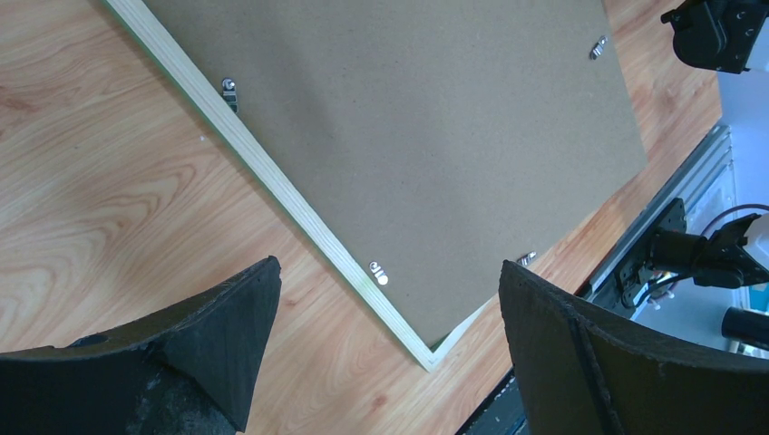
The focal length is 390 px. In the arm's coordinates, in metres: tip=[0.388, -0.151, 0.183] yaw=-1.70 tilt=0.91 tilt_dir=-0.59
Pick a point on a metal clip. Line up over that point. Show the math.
Metal clip: pixel (228, 85)
Spot straight below the gripper: (274, 220)
Error right in the picture ≈ -0.033 m
Error up in the picture ≈ 0.092 m
Picture right, in the arm's axes = (cos(yaw), sin(yaw)) = (cos(-1.70), sin(-1.70)) = (-0.129, -0.992)
Picture up, in the arm's axes = (-sin(yaw), cos(yaw)) = (0.992, -0.129)
Move = error right × picture right + error up × picture up = -0.033 × (-0.129, -0.992) + 0.092 × (0.992, -0.129) = (0.096, 0.021) m
Goal = tip + move = (0.388, -0.151) + (0.096, 0.021) = (0.484, -0.130) m
Distance to move = √(0.096² + 0.021²) = 0.098 m
Lined up before moving (within 0.02 m)? 0.098 ≥ 0.02, so no
